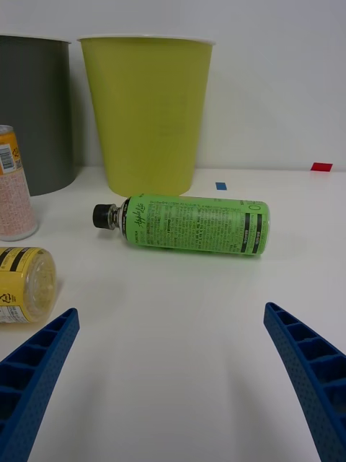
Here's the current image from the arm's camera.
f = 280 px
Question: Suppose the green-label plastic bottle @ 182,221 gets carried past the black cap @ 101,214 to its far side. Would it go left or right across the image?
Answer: Left.

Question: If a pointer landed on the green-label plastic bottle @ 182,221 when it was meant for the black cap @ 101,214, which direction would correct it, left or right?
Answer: Left.

